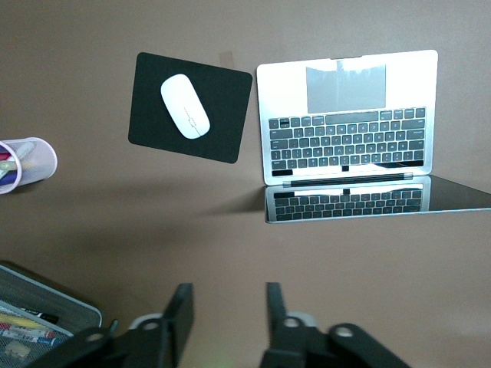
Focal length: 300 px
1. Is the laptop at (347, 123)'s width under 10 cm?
No
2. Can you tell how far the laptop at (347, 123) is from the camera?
51.8 cm
